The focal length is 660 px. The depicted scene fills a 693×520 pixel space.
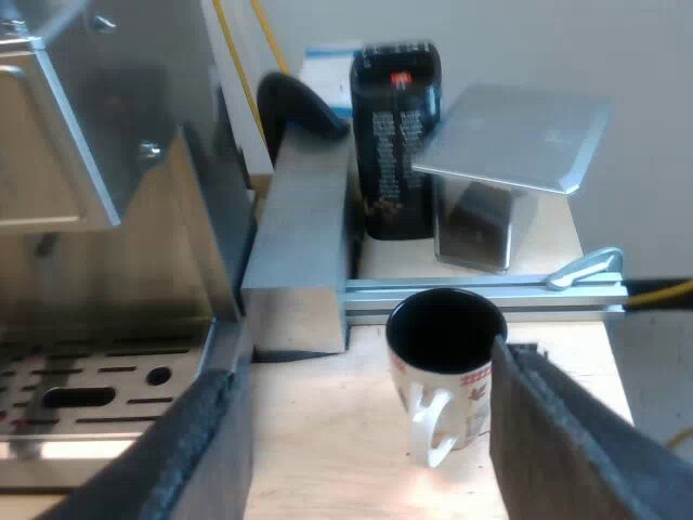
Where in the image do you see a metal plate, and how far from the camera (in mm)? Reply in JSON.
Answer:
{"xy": [514, 137], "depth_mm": 584}

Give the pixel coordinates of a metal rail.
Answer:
(478, 288)

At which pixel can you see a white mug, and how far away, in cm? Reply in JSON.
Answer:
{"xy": [454, 380], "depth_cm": 41.5}

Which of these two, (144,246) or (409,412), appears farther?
(144,246)

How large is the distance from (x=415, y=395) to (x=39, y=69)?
0.914 ft

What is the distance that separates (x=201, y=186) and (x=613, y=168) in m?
1.217

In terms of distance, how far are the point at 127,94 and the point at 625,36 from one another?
1.172m

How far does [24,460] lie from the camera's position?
0.457 metres

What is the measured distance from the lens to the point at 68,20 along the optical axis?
1.009 feet

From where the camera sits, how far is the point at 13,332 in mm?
560

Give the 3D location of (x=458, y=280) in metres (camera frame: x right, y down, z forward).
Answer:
(0.092, 0.008, 0.597)

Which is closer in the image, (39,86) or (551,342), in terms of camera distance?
(39,86)

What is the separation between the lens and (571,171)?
532 millimetres

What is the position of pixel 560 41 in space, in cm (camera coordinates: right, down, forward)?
(39.5, -44.5, 129.1)

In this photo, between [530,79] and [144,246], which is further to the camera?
[530,79]

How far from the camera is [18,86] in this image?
292 mm

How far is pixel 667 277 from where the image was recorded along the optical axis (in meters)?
1.644

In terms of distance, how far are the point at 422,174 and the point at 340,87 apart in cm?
23.9

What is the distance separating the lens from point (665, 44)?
4.218 feet

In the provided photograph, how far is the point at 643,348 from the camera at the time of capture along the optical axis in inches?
62.49

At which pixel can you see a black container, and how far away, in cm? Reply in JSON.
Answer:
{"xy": [394, 141], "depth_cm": 61.7}
